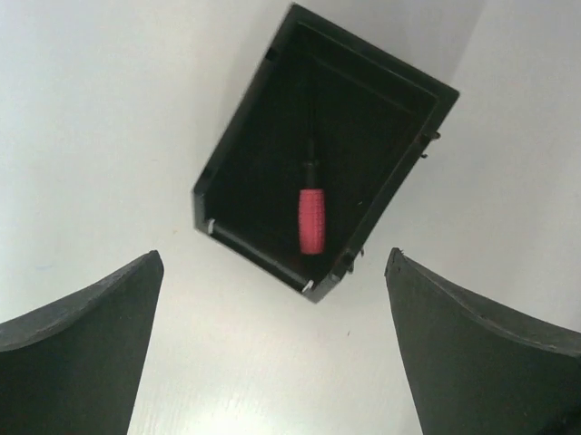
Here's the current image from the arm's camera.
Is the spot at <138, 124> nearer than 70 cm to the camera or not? Yep
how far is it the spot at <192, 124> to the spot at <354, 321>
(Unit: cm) I get 21.8 cm.
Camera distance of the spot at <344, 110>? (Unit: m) It's roughly 0.300 m from the lens.
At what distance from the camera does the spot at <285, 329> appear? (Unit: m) Close to 0.348 m.
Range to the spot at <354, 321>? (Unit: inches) The spot at <354, 321> sits about 13.4 in away.
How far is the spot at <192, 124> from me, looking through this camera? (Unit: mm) Approximately 330 mm.
